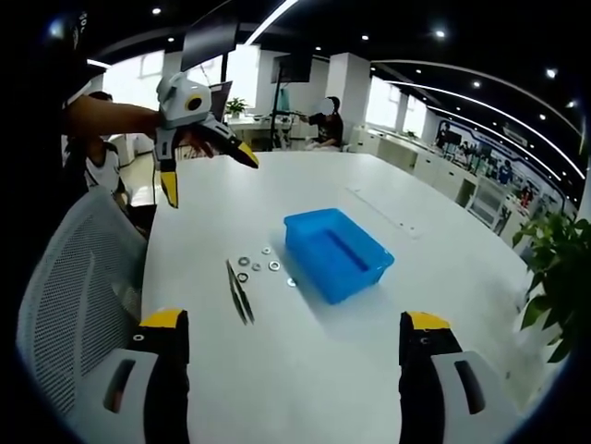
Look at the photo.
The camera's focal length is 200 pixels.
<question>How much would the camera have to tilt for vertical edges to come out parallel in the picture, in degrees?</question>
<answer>34</answer>
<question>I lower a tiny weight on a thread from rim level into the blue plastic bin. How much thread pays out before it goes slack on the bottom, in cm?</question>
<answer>5</answer>
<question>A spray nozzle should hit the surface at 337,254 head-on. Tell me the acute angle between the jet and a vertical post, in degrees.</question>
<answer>0</answer>
